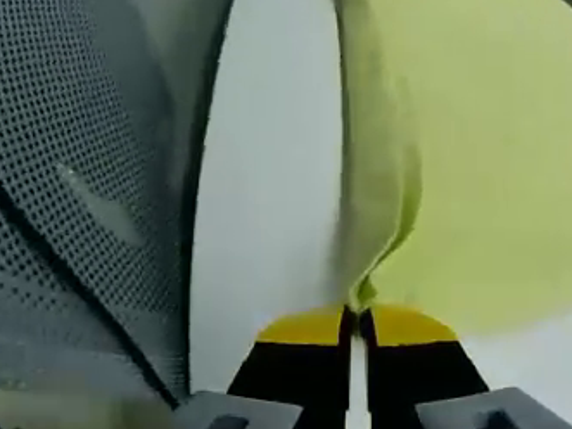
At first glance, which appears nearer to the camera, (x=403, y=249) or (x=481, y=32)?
(x=403, y=249)

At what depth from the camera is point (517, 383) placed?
0.151m

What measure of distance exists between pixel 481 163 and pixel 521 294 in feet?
0.266

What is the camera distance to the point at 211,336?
158 mm

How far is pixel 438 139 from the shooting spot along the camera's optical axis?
0.639 feet

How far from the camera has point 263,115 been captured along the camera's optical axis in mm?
199

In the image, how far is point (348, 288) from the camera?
0.547ft

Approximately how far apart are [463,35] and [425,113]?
9.2 cm

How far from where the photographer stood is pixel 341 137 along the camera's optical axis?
19.6 centimetres

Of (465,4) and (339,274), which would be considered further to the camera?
(465,4)

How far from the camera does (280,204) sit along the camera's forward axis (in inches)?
7.14

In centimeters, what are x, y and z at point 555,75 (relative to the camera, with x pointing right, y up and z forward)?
(21.7, 10.7, 22.2)

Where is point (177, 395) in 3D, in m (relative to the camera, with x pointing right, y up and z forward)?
(-0.053, -0.085, 0.150)

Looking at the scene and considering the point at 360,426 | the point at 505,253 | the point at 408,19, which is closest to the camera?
the point at 360,426

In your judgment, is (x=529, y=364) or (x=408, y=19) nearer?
(x=529, y=364)

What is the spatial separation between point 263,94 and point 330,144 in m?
0.050

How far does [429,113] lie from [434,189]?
0.051 metres

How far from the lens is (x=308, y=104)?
202 millimetres

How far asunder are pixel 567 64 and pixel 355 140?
0.223 metres

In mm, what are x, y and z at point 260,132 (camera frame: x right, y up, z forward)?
(-15, 44, 195)

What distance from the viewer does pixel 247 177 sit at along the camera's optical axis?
18.6 centimetres

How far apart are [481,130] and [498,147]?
16mm

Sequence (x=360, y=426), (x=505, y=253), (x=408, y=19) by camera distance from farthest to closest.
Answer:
(x=408, y=19) > (x=505, y=253) > (x=360, y=426)
